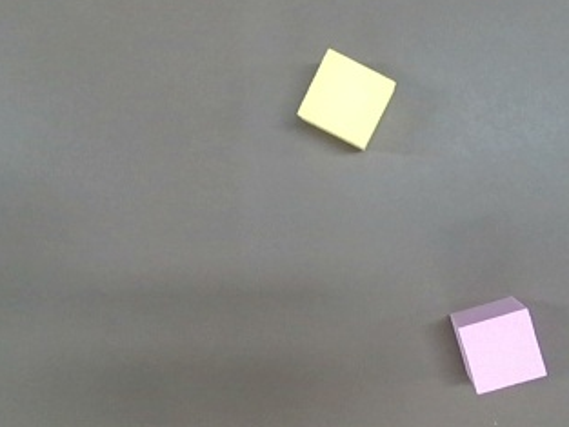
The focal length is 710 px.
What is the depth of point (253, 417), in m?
0.664
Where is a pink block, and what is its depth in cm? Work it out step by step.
Pixel: (493, 333)
Edge pixels: (486, 303), (510, 383)
Apparent span = √((510 − 486)² + (383 − 303)²) = 84 px
Physical span ≈ 7.1 cm
Distance = focal length × physical span ÷ apparent span = 710 × 7.1 ÷ 84 = 60.0 cm
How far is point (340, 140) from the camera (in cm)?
63.7
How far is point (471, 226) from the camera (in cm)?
63.8
